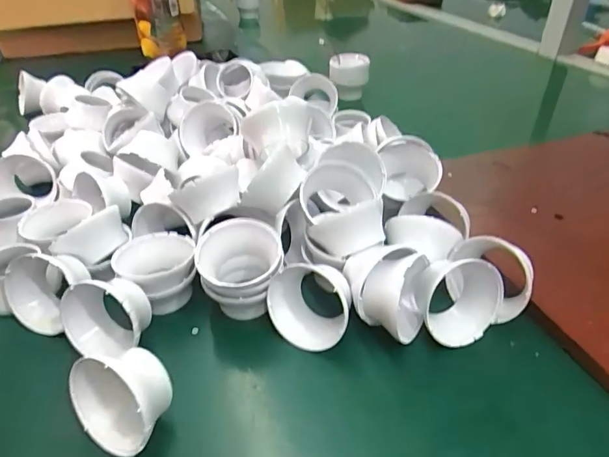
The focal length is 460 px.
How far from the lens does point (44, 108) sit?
559 mm

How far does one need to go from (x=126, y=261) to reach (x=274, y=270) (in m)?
0.101

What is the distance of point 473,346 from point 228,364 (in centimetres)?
15.1

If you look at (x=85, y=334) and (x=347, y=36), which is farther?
(x=347, y=36)

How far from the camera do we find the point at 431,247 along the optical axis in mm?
311

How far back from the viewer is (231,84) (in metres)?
0.487

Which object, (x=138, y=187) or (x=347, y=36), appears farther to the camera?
(x=347, y=36)

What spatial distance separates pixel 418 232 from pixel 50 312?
259 mm

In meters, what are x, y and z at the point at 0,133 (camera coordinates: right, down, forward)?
(-0.526, -0.165, 0.802)

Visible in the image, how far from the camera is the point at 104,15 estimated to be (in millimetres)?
720

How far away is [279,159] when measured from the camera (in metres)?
0.294

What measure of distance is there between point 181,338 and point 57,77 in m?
0.429

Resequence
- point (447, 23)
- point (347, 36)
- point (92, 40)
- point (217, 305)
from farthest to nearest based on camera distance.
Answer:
1. point (347, 36)
2. point (447, 23)
3. point (92, 40)
4. point (217, 305)

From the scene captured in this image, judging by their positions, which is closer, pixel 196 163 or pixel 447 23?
pixel 196 163

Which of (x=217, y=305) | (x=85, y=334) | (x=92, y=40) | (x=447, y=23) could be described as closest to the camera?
(x=85, y=334)

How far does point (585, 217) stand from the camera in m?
0.383

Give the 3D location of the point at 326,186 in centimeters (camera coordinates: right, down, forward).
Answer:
(1.6, -3.1, 34.1)

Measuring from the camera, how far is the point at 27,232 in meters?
0.347

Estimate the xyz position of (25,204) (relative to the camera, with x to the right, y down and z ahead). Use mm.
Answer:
(-233, -20, 387)

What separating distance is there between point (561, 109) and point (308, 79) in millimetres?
596

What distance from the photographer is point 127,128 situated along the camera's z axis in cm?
45.8

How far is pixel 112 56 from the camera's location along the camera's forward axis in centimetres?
79.0

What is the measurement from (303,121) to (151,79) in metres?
0.200
